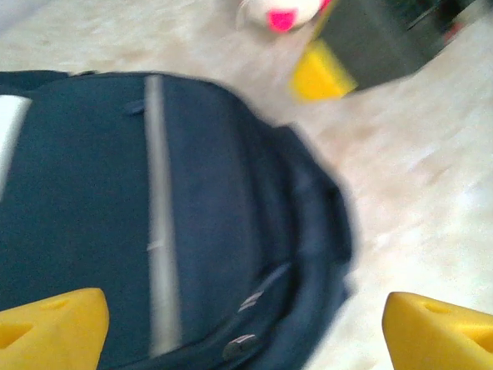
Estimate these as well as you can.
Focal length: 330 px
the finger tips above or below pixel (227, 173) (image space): below
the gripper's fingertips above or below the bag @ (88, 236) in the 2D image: below
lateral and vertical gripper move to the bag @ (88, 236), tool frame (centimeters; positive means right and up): [-10, -4]
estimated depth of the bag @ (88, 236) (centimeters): 20
